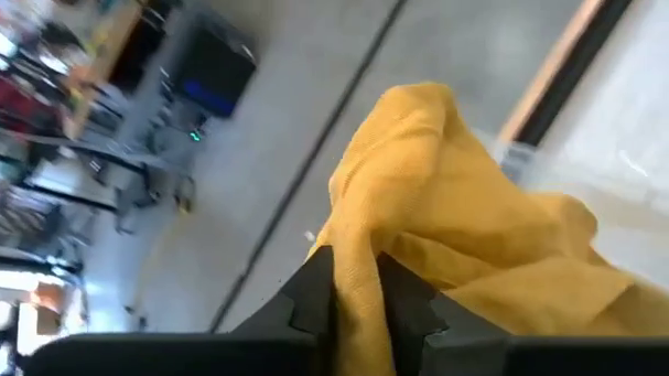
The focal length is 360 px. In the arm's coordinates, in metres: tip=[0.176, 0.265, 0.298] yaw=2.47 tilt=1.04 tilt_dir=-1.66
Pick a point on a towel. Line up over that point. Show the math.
Towel: pixel (430, 207)
Where the gripper would land: (573, 336)
Error right in the image ≈ 0.019 m (measured parallel to the ground, though from here the point appears left of the landing spot)
Error up in the image ≈ 0.020 m
Image right, in the arm's axes = (cos(yaw), sin(yaw)) = (cos(2.47), sin(2.47)) = (-0.783, 0.622)
Image up, in the arm's axes = (-sin(yaw), cos(yaw)) = (-0.622, -0.783)
Move = error right * image right + error up * image up = 0.019 * (-0.783, 0.622) + 0.020 * (-0.622, -0.783) = (-0.027, -0.004) m
Target = tip + move = (0.176, 0.265) + (-0.027, -0.004) = (0.149, 0.261) m
Distance to move = sqrt((-0.027)^2 + (-0.004)^2) = 0.027 m
Lined up to begin with (within 0.02 m)? 0.027 >= 0.02, so no
